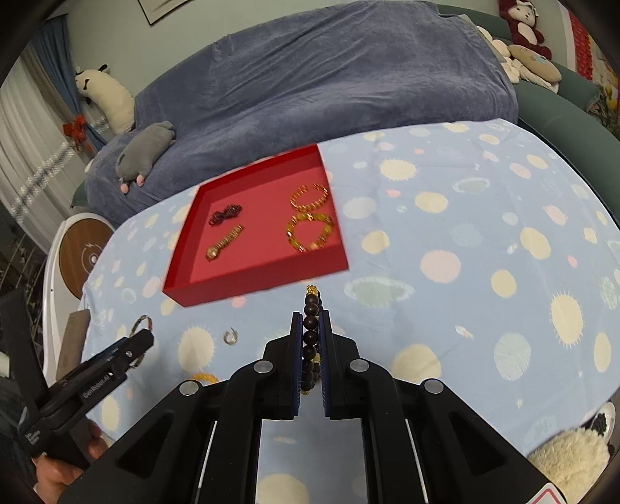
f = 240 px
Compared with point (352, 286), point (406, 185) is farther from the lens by 7.1 cm.
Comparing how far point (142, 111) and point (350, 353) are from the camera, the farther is point (142, 111).
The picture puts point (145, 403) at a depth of 22.9 cm.
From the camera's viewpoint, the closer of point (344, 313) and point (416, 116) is point (344, 313).
